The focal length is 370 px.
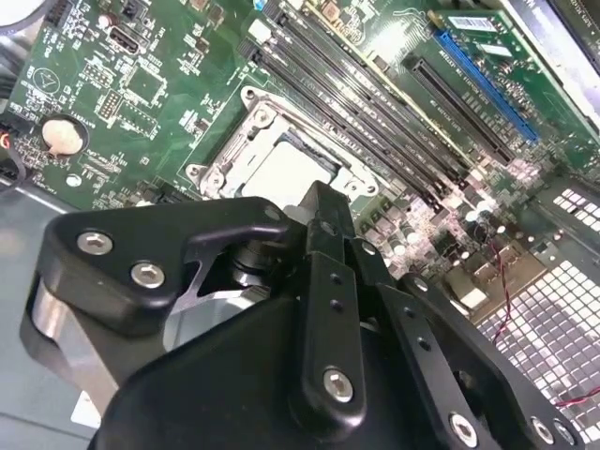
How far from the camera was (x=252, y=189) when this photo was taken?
0.223m

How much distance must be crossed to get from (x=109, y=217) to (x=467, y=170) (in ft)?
0.679

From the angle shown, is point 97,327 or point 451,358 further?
point 451,358

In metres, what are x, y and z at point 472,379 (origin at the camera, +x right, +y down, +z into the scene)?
(0.045, 0.041, 0.095)

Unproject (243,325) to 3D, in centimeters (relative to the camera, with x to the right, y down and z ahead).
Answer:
(-1.2, 2.2, 7.8)

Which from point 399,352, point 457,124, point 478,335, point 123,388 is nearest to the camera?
point 123,388

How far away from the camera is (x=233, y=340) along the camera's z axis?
0.073 m

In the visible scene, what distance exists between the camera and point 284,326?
82 mm

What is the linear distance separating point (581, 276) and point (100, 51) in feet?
0.974

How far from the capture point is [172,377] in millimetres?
60

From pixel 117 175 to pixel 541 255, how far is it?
0.899ft

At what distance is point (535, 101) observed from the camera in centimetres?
16.9

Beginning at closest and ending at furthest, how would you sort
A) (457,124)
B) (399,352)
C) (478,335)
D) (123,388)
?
(123,388) → (399,352) → (478,335) → (457,124)

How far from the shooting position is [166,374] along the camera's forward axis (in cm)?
6.0

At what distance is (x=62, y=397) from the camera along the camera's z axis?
29.8 cm

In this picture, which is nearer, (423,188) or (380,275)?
(380,275)

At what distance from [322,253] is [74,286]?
0.215 ft

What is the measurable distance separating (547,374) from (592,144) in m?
0.129

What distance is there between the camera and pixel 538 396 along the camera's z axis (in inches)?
3.50

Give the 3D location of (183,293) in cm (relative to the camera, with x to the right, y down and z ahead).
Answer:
(-3.0, 1.8, 9.6)

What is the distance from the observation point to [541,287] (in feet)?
0.781

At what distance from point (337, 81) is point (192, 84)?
0.078 metres

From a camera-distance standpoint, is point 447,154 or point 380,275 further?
point 447,154
